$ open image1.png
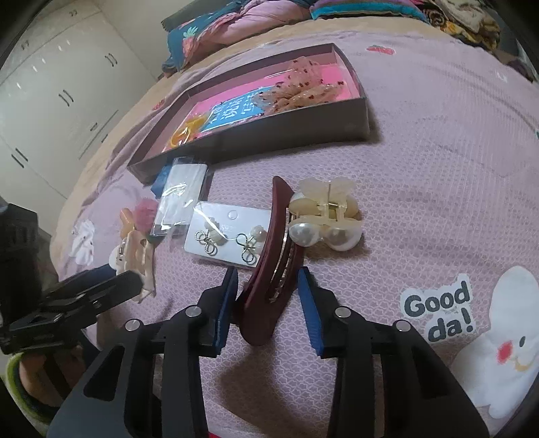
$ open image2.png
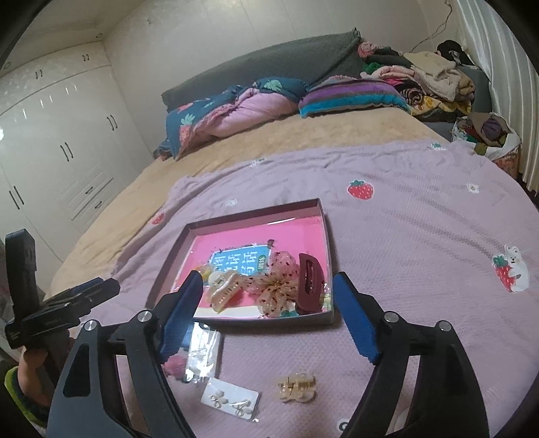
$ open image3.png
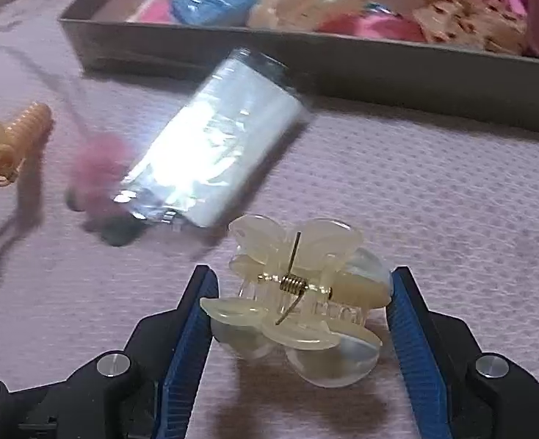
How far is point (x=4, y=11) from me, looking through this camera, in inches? 14.0 inches
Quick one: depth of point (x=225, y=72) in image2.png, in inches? 63.9 inches
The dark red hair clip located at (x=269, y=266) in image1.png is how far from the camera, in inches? 4.3 inches
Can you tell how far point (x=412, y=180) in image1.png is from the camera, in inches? 4.5 inches
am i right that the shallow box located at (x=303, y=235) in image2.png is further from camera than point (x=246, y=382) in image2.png Yes
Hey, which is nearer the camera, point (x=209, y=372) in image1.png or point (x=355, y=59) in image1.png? Point (x=209, y=372) in image1.png
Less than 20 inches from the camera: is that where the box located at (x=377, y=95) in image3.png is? Yes
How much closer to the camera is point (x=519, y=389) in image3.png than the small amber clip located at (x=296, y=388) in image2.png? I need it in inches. 3.7 inches
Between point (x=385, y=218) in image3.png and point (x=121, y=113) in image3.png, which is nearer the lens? Point (x=385, y=218) in image3.png
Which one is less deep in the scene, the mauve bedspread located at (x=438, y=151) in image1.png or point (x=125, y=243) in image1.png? The mauve bedspread located at (x=438, y=151) in image1.png
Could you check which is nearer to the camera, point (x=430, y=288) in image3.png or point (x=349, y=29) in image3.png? Point (x=430, y=288) in image3.png
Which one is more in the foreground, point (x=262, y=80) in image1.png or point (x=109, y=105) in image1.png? Point (x=262, y=80) in image1.png
